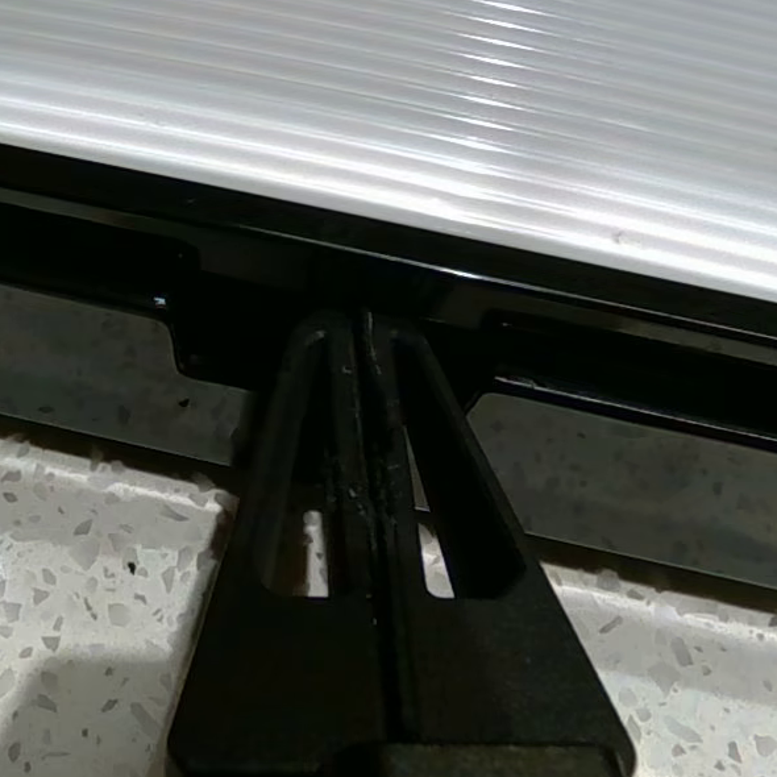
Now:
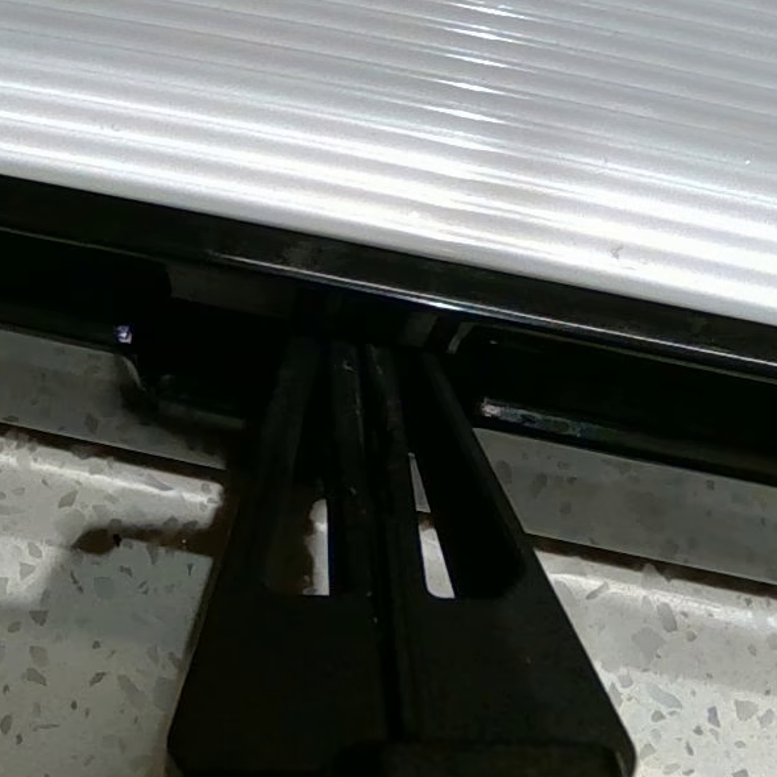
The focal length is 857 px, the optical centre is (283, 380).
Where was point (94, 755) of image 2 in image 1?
out of view
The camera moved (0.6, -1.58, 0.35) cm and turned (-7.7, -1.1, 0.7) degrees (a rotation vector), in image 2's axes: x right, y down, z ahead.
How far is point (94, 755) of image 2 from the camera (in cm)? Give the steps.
In image 1: out of view, so can't triangulate
Estimated depth ≈ 14.0 cm
